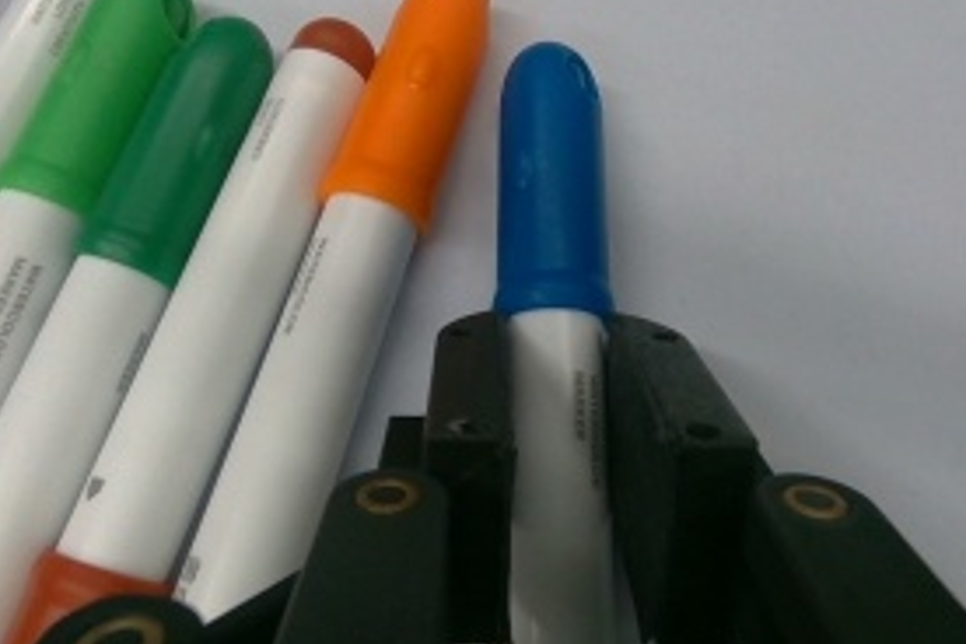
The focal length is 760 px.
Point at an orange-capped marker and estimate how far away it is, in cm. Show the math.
Location: (411, 92)
Opposite edges: (295, 278), (387, 311)
Apparent size = √((387 − 295)² + (311 − 278)²) = 98 px
True size ≈ 1.4 cm
Depth = focal length × true size / apparent size = 760 × 1.4 / 98 = 10.9 cm
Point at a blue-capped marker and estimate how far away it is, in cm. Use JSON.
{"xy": [551, 187], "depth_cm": 9.6}
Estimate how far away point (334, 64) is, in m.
0.123
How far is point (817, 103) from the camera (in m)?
0.132
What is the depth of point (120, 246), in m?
0.112
